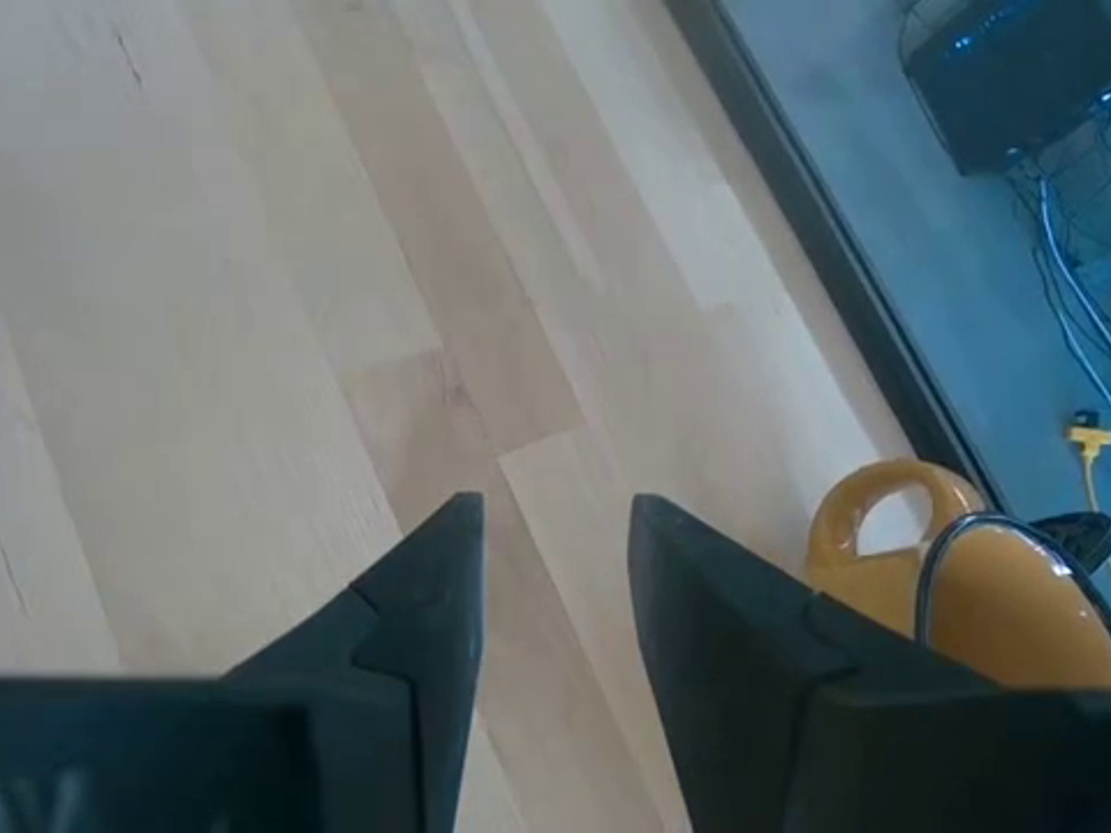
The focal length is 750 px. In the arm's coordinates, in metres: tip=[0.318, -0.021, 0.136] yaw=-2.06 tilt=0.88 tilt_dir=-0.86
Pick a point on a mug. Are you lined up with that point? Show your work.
Mug: at (975, 588)
Where the gripper would land if lowered straight down: (329, 662)
Error right in the image: about 0.196 m
Error up in the image: about 0.025 m
Image right, in the arm's axes = (cos(yaw), sin(yaw)) = (cos(-2.06), sin(-2.06)) = (-0.470, -0.883)
Image up, in the arm's axes = (-sin(yaw), cos(yaw)) = (0.883, -0.470)
Move = error right * image right + error up * image up = 0.196 * (-0.470, -0.883) + 0.025 * (0.883, -0.470) = (-0.070, -0.185) m
Target = tip + move = (0.318, -0.021) + (-0.070, -0.185) = (0.248, -0.206) m
Distance to move = sqrt((-0.070)^2 + (-0.185)^2) = 0.198 m
Lined up (within 0.02 m)? 0.198 >= 0.02, so no
